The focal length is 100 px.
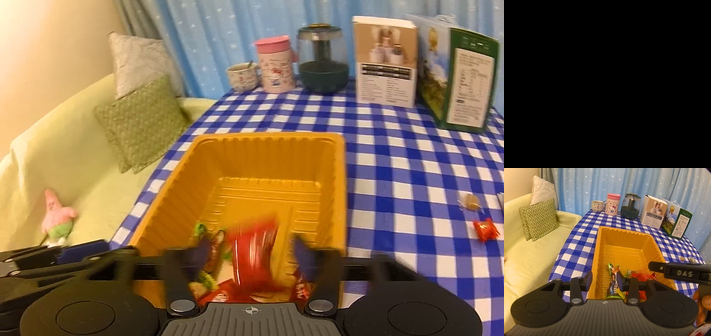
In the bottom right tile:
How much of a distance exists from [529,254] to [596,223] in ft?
2.25

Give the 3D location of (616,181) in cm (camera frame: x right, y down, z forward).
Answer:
(10.0, -60.9, 70.0)

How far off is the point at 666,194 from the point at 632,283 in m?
0.84

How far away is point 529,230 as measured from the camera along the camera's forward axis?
0.76 meters

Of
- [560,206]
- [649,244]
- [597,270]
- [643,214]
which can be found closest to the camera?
[597,270]

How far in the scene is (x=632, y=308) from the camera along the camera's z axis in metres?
0.05

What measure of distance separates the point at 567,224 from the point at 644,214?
33.66 inches

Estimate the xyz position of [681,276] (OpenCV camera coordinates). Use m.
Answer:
(0.110, 0.038, 0.103)

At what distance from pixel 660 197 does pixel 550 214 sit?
1.07 m

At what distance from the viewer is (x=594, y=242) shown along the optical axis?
37.1 centimetres

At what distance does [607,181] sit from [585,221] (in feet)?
1.82

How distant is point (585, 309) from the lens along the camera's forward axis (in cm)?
5.1

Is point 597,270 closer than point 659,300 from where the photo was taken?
No

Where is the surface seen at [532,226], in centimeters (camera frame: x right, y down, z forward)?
(-73.1, -23.4, 75.6)

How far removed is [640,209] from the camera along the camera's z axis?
2.149 ft

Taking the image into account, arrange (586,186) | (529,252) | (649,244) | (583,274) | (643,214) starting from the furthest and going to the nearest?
(586,186) > (529,252) > (643,214) > (649,244) > (583,274)

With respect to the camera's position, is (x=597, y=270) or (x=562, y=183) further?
(x=562, y=183)

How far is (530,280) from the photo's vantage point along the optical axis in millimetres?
522

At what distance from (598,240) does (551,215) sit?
916 millimetres

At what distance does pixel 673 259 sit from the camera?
359 millimetres

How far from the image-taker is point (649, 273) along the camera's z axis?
29.1cm

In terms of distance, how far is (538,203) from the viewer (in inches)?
29.51

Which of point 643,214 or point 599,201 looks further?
point 599,201
